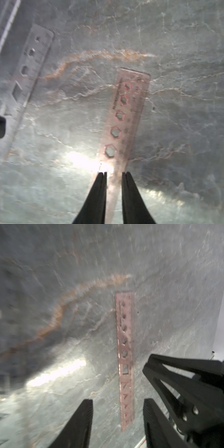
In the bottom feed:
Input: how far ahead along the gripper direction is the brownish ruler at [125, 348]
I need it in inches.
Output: 3.4
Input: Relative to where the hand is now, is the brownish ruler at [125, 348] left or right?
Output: right
